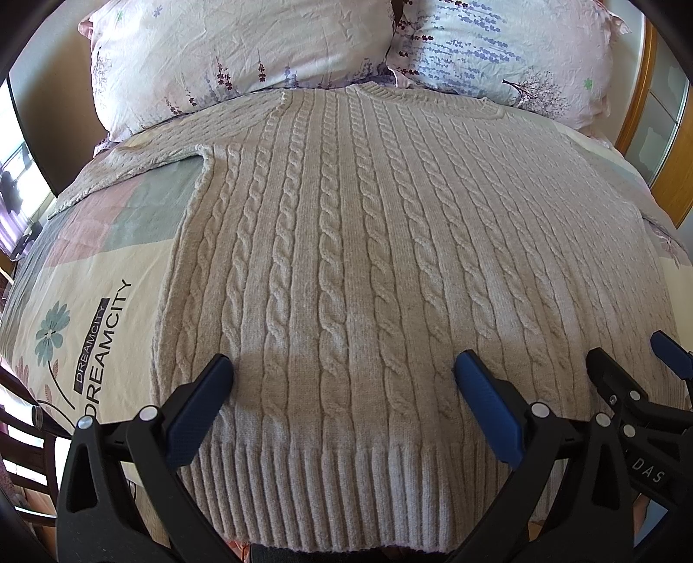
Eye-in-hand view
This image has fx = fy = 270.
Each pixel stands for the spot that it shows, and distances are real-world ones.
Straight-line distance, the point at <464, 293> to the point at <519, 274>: 4 centimetres.
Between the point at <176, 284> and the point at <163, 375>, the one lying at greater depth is the point at <176, 284>.
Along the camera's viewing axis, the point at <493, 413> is 7 centimetres out.
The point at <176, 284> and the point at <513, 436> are 17 centimetres apart.
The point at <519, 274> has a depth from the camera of 13 centimetres.
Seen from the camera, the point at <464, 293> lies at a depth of 13 centimetres.
